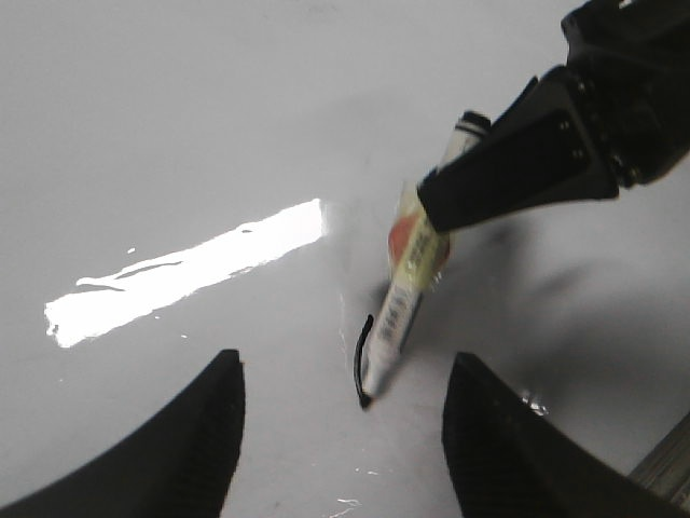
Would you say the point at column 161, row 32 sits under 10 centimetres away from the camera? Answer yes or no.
No.
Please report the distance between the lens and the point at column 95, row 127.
25.6 centimetres.
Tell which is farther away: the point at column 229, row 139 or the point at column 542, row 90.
The point at column 229, row 139.
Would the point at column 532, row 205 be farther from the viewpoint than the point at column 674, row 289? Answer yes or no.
No.
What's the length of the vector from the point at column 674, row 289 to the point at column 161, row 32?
35.6 centimetres.
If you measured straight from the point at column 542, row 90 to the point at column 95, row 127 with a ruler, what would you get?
20.1 centimetres.
